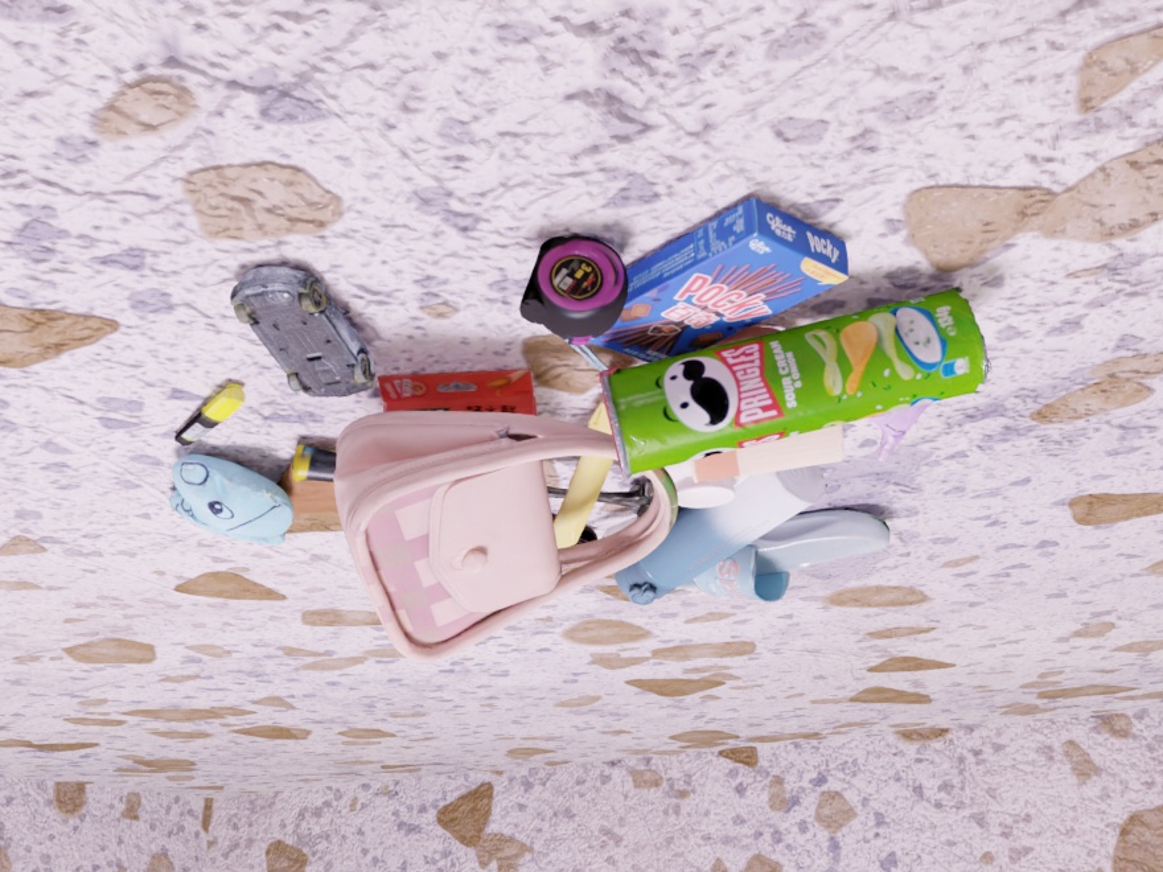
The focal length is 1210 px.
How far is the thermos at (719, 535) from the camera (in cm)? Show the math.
Opposite edges: (621, 590), (814, 467)
Actual span across the view: about 20.0 cm
Span in pixels = sqrt((814 - 621)^2 + (590 - 467)^2) = 229 px
Depth = focal length * actual span / span in pixels = 1210 * 20.0 / 229 = 105.7 cm
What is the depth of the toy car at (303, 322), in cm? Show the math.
Opposite edges: (255, 266), (352, 394)
Actual span across the view: about 10.1 cm
Span in pixels = sqrt((352 - 255)^2 + (394 - 266)^2) = 161 px
Depth = focal length * actual span / span in pixels = 1210 * 10.1 / 161 = 75.9 cm
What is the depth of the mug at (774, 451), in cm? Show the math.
Opposite edges: (761, 326), (761, 474)
Actual span across the view: about 10.3 cm
Span in pixels = 474 - 326 = 148 px
Depth = focal length * actual span / span in pixels = 1210 * 10.3 / 148 = 84.2 cm
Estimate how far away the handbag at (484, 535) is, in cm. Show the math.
Opposite edges: (339, 520), (675, 520)
Actual span across the view: about 24.1 cm
Span in pixels = 675 - 339 = 336 px
Depth = focal length * actual span / span in pixels = 1210 * 24.1 / 336 = 86.8 cm
